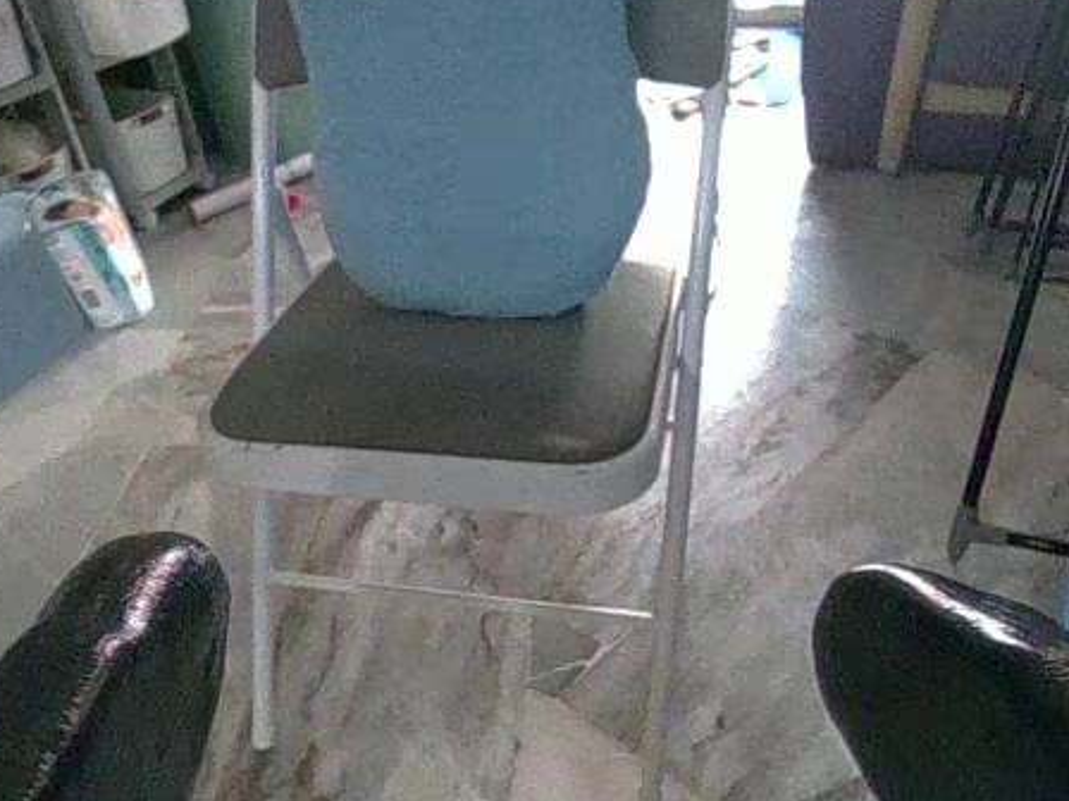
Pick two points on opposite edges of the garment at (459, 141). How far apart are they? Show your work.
Actual span ≈ 27.3 cm
Edges: (318, 141), (645, 141)
Apparent span = 645 − 318 = 327 px
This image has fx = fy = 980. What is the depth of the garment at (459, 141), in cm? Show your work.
Depth = focal length × actual span ÷ apparent span = 980 × 27.3 ÷ 327 = 81.8 cm
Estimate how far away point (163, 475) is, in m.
1.39
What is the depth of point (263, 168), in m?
0.88
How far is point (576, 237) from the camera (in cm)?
80.6
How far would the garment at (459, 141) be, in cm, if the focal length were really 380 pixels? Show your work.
Depth = focal length × actual span ÷ apparent span = 380 × 27.3 ÷ 327 = 31.7 cm
